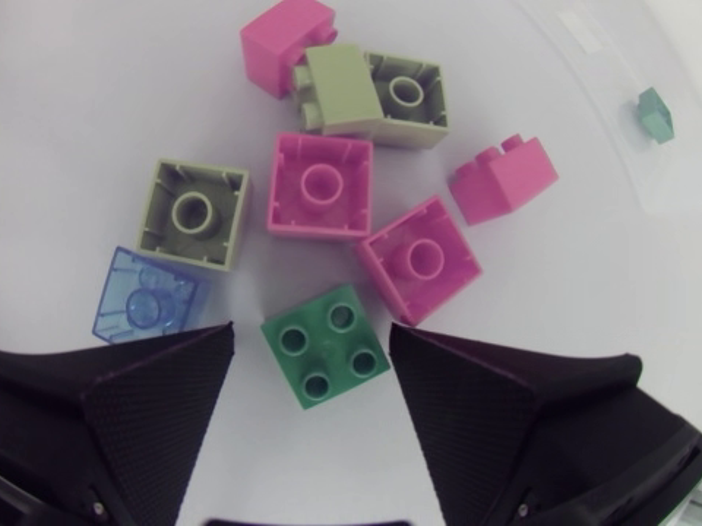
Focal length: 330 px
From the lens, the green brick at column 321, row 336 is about 10.1 cm away.
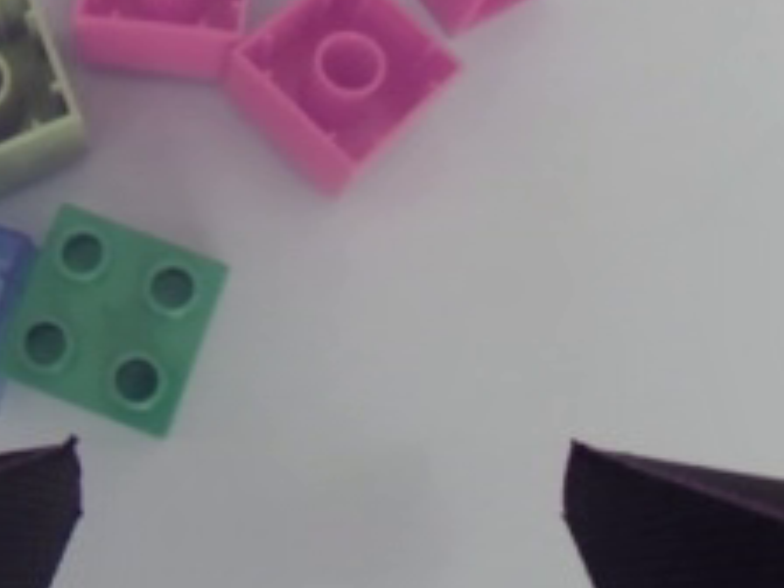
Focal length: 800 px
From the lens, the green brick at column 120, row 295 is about 12.9 cm away.
